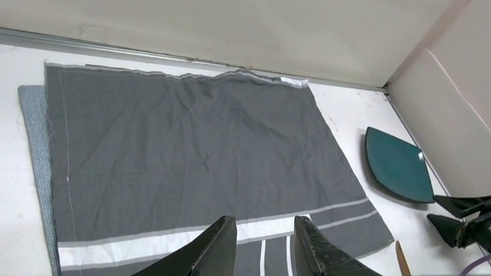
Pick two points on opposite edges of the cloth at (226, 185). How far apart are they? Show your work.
Actual span ~ 52.4 cm
Opposite edges: (51, 180), (361, 190)
Span in pixels = sqrt((361 - 51)**2 + (190 - 180)**2) = 310 px
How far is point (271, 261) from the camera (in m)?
0.504
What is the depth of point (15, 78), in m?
0.482
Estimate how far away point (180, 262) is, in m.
0.090
